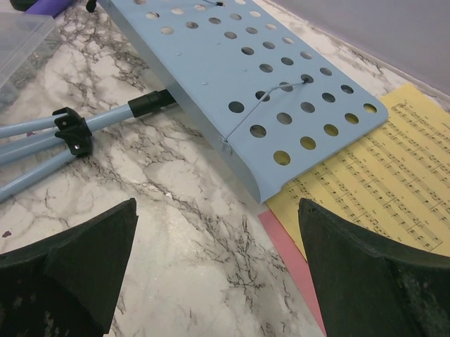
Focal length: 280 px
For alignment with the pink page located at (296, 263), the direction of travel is right.
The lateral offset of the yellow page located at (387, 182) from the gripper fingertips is 0.197 metres to the right.
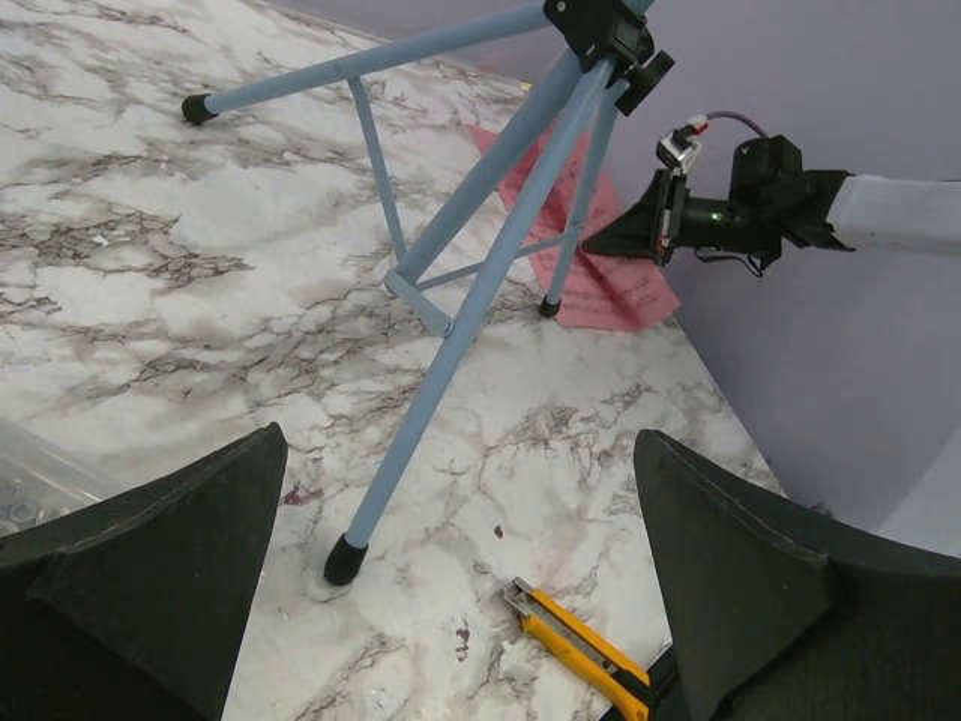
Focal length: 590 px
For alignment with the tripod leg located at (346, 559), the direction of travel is left.
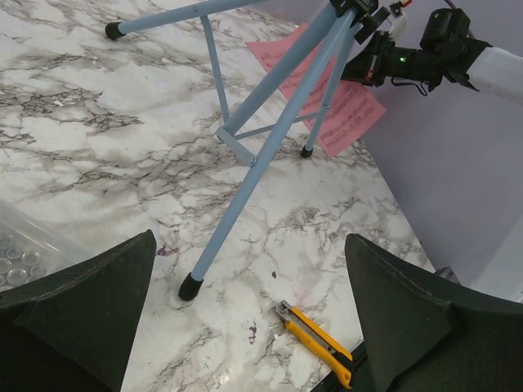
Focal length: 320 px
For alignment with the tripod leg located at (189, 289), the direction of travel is left.
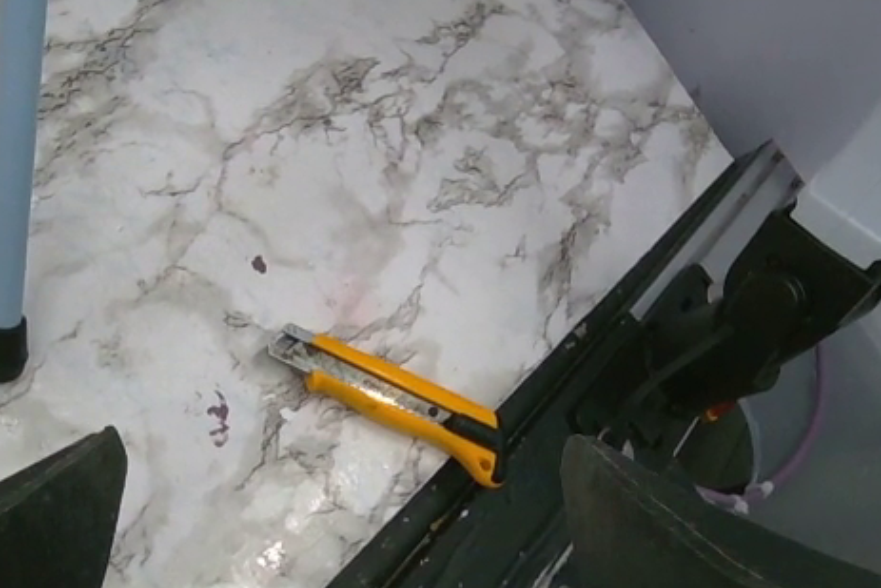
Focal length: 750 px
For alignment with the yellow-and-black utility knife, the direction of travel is right.
